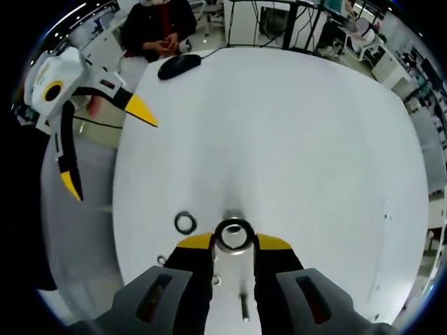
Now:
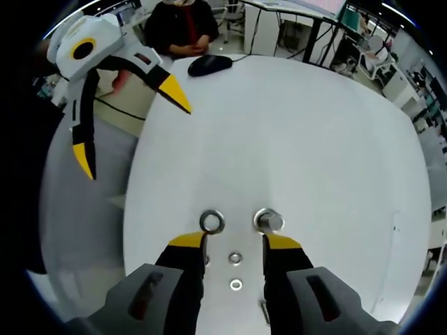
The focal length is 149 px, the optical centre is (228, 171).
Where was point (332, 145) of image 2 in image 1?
[310, 137]
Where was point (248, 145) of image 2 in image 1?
[217, 146]
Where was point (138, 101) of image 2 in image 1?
hidden
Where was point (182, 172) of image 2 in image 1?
[157, 179]
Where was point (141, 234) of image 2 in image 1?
[129, 238]
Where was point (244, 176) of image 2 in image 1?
[213, 179]
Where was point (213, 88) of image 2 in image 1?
[183, 90]
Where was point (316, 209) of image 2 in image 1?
[292, 207]
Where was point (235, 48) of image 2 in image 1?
[217, 39]
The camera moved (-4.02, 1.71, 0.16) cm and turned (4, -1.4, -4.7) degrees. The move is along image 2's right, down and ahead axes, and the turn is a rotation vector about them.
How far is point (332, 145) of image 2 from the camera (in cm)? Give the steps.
In image 1: (310, 137)
Lens distortion: too large to triangulate
Estimated depth: about 22.4 cm
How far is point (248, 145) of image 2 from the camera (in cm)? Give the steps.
In image 1: (217, 146)
Lens distortion: small
Without the rotation = (217, 146) rotated by (-4, 1.4, 4.7) degrees = (222, 156)
Parallax in x = 222 - 248 = -26 px
Pixels from centre = 222 - 228 = -6 px
Depth = (focal length * move right - pixels from centre * move ahead) / parallax = (149 * (-4.02) - (-6) * 0.16) / (-26) = (-598.98 - (-0.96)) / (-26) = -598.02 / (-26) = 23.0 cm
